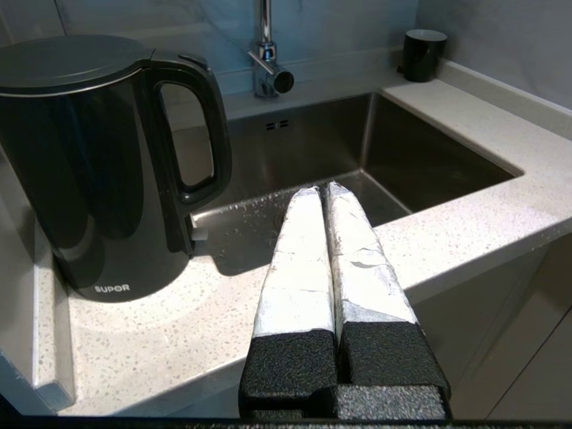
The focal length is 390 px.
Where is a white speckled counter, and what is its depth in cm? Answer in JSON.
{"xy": [155, 333], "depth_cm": 37.7}
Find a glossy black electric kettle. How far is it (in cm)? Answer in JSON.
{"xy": [83, 167], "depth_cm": 30.1}
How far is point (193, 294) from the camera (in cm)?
41.3
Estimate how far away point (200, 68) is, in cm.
32.3
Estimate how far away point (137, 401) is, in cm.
32.6
